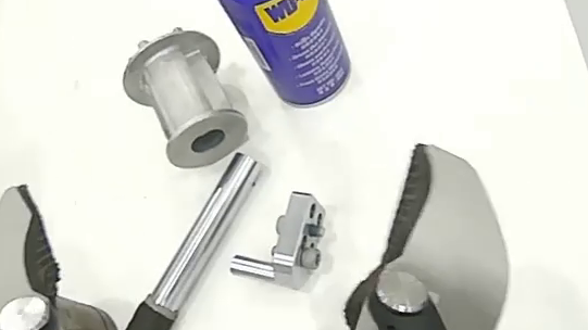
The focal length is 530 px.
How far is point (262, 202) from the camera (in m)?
0.27
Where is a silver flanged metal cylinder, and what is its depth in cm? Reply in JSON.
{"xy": [174, 70], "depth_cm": 27.0}
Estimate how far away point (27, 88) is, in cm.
39.5
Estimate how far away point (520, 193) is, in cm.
22.4
